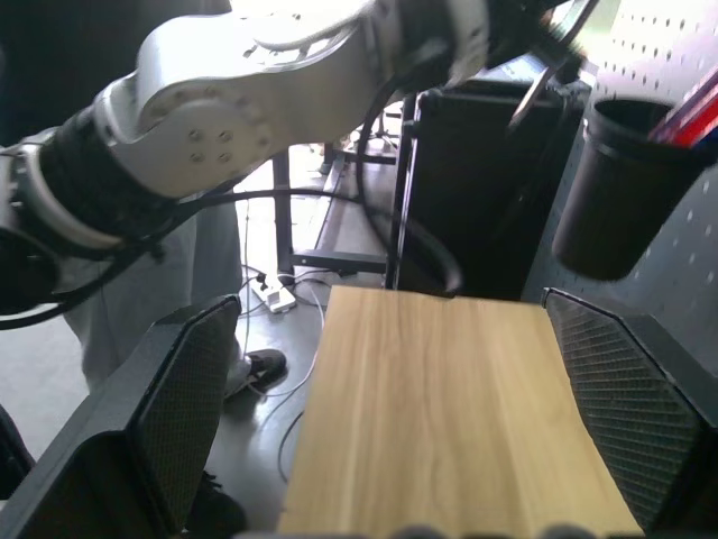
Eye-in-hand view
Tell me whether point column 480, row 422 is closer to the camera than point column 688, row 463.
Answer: no
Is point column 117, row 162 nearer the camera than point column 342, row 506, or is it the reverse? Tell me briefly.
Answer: Closer: point column 117, row 162
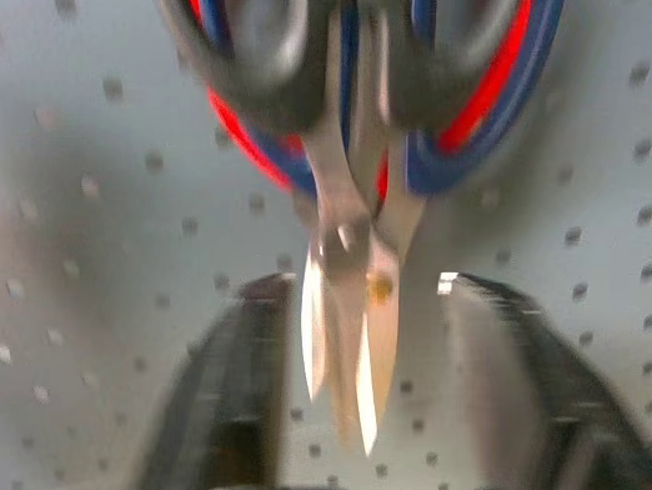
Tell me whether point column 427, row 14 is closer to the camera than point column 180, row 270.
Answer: yes
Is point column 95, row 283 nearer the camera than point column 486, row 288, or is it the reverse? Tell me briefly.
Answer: Closer: point column 486, row 288
